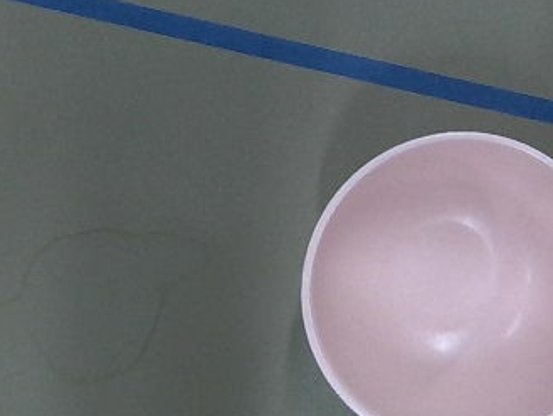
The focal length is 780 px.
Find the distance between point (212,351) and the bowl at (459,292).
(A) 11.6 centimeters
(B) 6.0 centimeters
A
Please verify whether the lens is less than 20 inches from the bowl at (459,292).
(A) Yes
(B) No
A
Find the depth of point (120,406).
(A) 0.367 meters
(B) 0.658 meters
A
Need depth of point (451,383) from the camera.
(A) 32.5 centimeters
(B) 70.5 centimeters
A
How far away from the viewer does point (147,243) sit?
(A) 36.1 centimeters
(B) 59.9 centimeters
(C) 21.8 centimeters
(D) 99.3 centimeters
A
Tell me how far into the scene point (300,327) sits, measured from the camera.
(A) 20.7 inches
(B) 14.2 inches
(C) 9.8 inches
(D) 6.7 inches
B
